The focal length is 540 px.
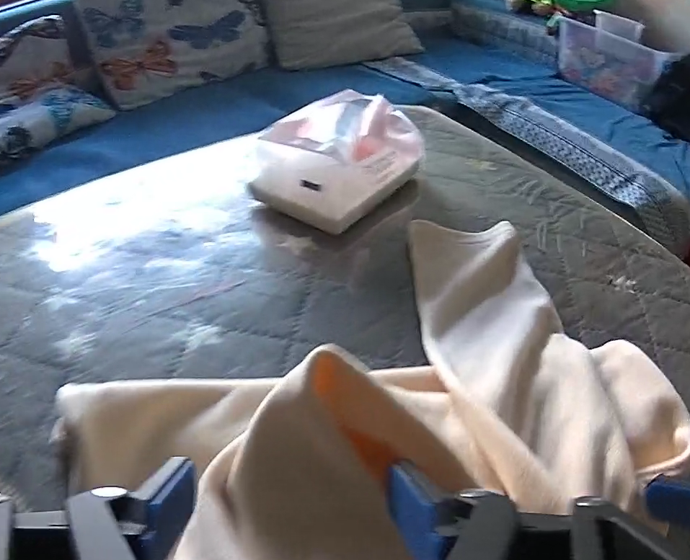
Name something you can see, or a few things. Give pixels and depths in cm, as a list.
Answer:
- cream garment [492,352]: 26.2 cm
- blue corner sofa [182,120]: 139.6 cm
- plastic bag [335,167]: 34.8 cm

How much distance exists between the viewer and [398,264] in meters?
0.344

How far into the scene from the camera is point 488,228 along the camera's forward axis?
38.5 cm

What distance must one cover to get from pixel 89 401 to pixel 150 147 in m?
1.185

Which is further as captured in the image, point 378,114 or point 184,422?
point 378,114

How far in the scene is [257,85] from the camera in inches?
64.20

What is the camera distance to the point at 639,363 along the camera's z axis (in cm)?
24.5

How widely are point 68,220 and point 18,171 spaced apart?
100.9 centimetres

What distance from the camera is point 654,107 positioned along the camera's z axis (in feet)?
5.228

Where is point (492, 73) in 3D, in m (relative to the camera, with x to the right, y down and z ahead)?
(0.546, -0.764, 1.814)

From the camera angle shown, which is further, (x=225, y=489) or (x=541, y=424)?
(x=541, y=424)

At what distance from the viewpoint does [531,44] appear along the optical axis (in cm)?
194.0

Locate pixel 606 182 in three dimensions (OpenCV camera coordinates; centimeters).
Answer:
(71.0, -27.7, 131.9)

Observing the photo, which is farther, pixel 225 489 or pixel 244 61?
pixel 244 61

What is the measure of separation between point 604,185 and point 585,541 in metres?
1.446

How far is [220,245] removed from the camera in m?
0.354

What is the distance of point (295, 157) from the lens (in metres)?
0.357

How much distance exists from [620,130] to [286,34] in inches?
45.66
